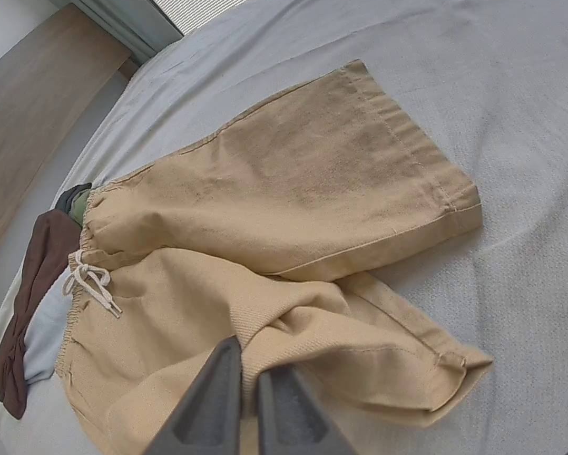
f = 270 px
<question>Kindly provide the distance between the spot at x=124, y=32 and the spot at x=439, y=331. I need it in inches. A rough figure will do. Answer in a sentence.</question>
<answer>The straight-line distance between the spot at x=124, y=32 and the spot at x=439, y=331 is 56 in.</answer>
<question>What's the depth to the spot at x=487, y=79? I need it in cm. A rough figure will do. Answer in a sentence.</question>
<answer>From the lens, the spot at x=487, y=79 is about 19 cm away.</answer>
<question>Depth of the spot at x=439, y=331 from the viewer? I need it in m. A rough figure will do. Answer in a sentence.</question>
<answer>The depth of the spot at x=439, y=331 is 0.13 m.</answer>
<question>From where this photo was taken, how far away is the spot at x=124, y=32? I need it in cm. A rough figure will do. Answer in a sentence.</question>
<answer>The camera sees the spot at x=124, y=32 at a depth of 90 cm.</answer>
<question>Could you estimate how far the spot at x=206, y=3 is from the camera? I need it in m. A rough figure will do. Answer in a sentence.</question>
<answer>The z-distance from the camera to the spot at x=206, y=3 is 0.90 m.</answer>
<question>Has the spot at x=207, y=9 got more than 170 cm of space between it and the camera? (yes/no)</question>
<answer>No.</answer>
